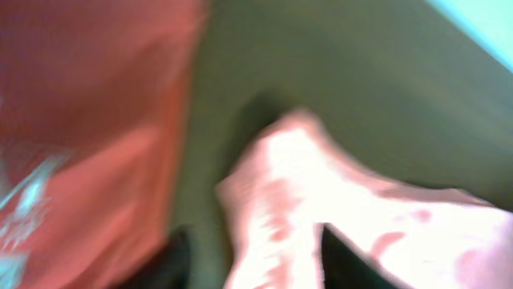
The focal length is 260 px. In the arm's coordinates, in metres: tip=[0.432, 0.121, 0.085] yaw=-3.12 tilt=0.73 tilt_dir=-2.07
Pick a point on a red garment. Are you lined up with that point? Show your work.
Red garment: pixel (94, 53)
Spot straight below the gripper: (199, 212)
Error right in the image ~ -0.068 m
Error up in the image ~ 0.089 m
Image right, in the arm's axes = (cos(yaw), sin(yaw)) = (cos(-3.12), sin(-3.12)) = (-1.000, -0.022)
Image up, in the arm's axes = (-sin(yaw), cos(yaw)) = (0.022, -1.000)
Move = error right * image right + error up * image up = -0.068 * (-1.000, -0.022) + 0.089 * (0.022, -1.000) = (0.070, -0.088) m
New position = tip + move = (0.432, 0.121) + (0.070, -0.088) = (0.502, 0.033) m
Distance to move = sqrt(0.070**2 + (-0.088)**2) = 0.112 m
Lined up (within 0.02 m)? 0.112 >= 0.02, so no
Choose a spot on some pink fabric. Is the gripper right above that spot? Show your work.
Pink fabric: pixel (430, 235)
Spot straight below the gripper: (199, 212)
Error right in the image ~ 0.252 m
Error up in the image ~ -0.034 m
Image right, in the arm's axes = (cos(yaw), sin(yaw)) = (cos(-3.12), sin(-3.12)) = (-1.000, -0.022)
Image up, in the arm's axes = (-sin(yaw), cos(yaw)) = (0.022, -1.000)
Move = error right * image right + error up * image up = 0.252 * (-1.000, -0.022) + (-0.034) * (0.022, -1.000) = (-0.253, 0.028) m
New position = tip + move = (0.432, 0.121) + (-0.253, 0.028) = (0.179, 0.149) m
Distance to move = sqrt((-0.253)**2 + 0.028**2) = 0.255 m
Lined up (within 0.02 m)? 0.255 >= 0.02, so no
